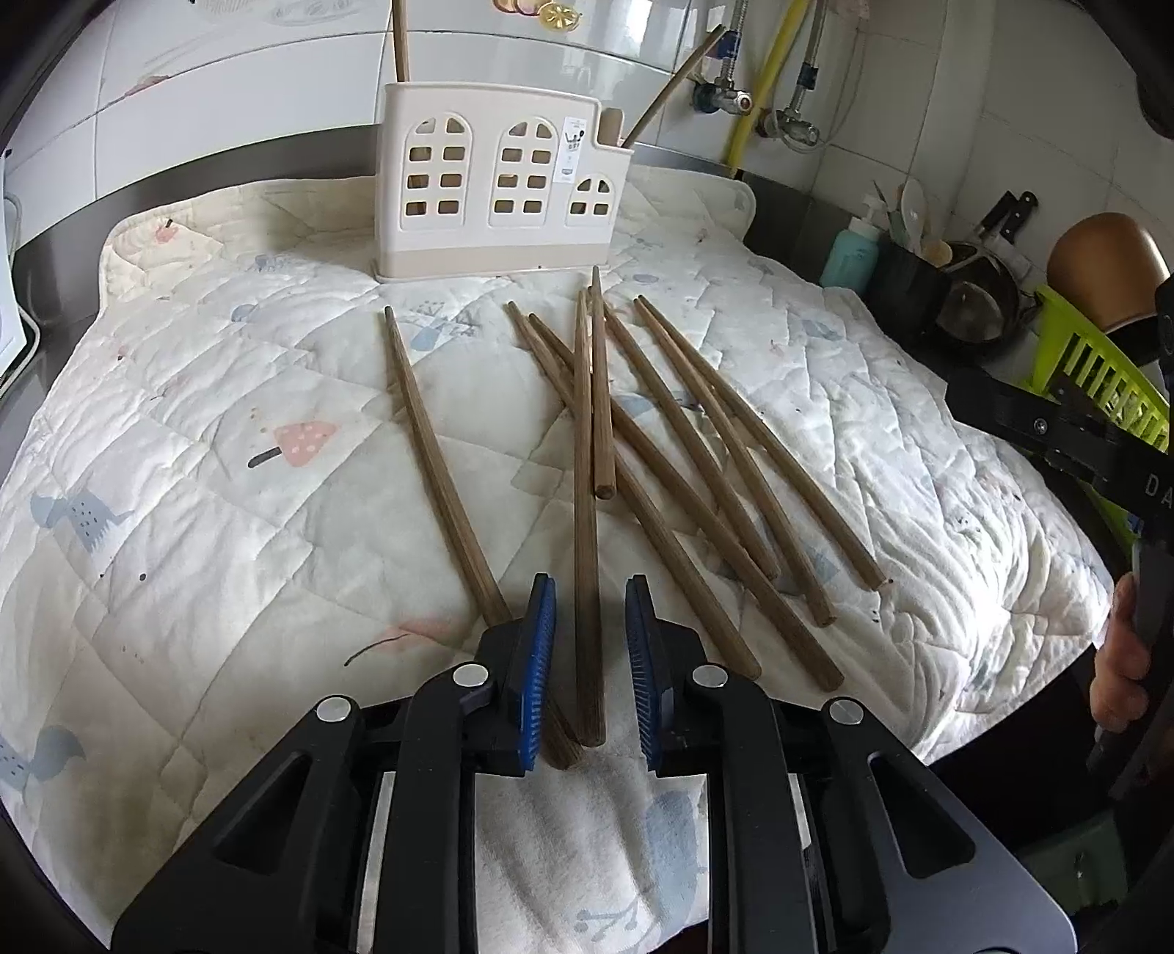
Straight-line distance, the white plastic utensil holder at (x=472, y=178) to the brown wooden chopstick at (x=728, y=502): 256 mm.
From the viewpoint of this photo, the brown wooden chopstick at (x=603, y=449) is 169 mm away.
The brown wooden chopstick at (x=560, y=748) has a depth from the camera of 96 mm.
